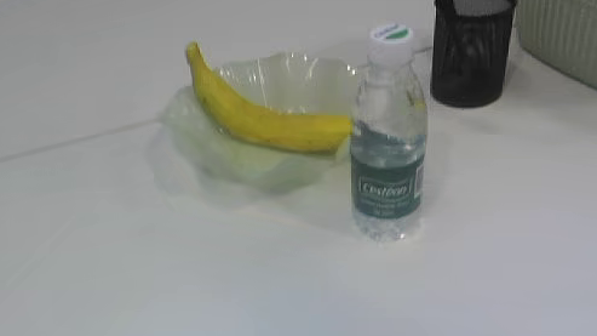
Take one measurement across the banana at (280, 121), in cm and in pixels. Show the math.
True size ~ 16.8 cm
Edges: (192, 78), (336, 149)
Apparent size = sqrt((336 - 192)**2 + (149 - 78)**2) = 161 px
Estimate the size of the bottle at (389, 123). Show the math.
True size ~ 17.6 cm
Edges: (380, 241), (397, 23)
Apparent size = sqrt((397 - 380)**2 + (241 - 23)**2) = 219 px
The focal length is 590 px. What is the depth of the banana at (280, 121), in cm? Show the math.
Depth = focal length * true size / apparent size = 590 * 16.8 / 161 = 61.6 cm
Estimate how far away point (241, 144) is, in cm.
63.5
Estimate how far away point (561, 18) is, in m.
0.657
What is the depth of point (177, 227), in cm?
54.8
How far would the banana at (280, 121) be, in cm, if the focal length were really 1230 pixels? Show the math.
Depth = focal length * true size / apparent size = 1230 * 16.8 / 161 = 128.3 cm
